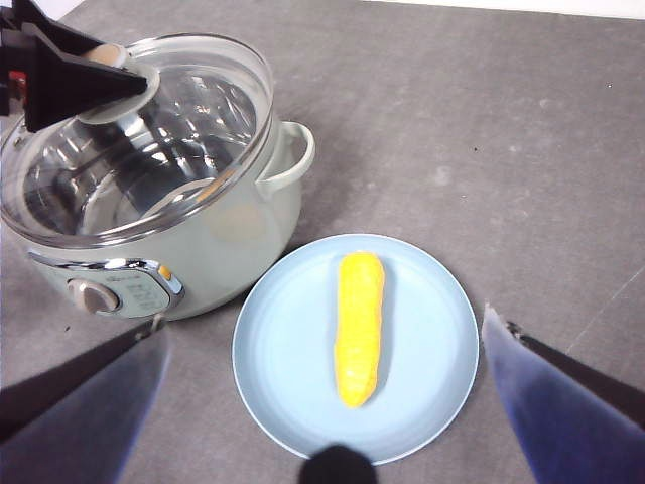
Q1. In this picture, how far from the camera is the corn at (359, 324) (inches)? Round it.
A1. approximately 14in

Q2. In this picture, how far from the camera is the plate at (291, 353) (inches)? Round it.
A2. approximately 15in

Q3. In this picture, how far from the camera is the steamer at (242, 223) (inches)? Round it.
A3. approximately 14in

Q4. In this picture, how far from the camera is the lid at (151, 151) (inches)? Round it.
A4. approximately 18in

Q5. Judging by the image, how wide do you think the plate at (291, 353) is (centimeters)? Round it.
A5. approximately 20cm

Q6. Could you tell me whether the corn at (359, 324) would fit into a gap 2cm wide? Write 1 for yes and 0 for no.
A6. 0

